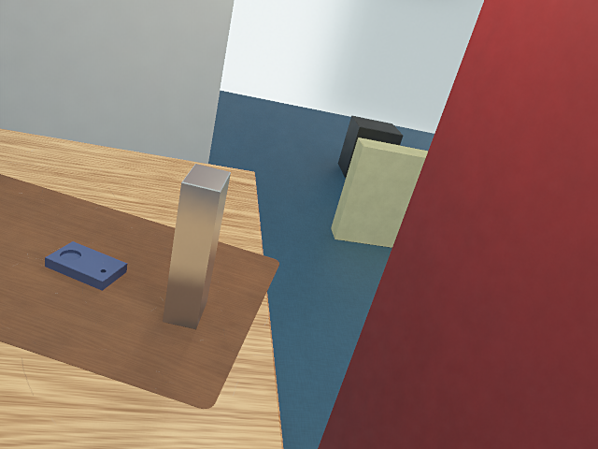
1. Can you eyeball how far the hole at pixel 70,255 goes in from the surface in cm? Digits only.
0.4
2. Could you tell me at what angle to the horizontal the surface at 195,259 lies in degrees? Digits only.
90
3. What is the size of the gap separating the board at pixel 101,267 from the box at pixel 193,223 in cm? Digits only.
6.5
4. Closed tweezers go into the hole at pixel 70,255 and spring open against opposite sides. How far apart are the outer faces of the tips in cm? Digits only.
2.1
